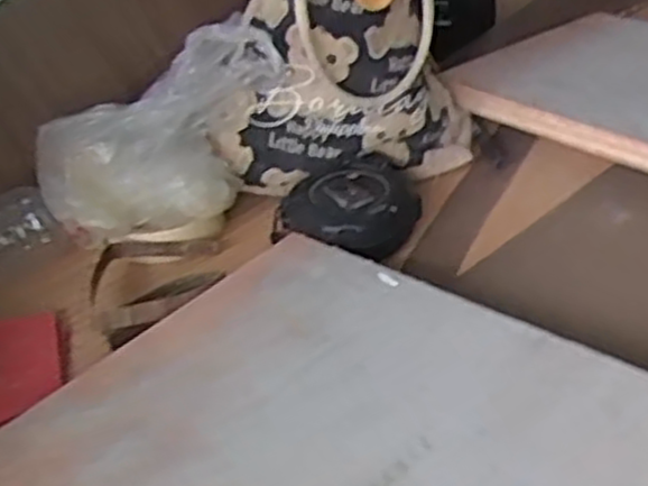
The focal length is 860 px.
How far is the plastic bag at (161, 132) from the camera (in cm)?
57.1
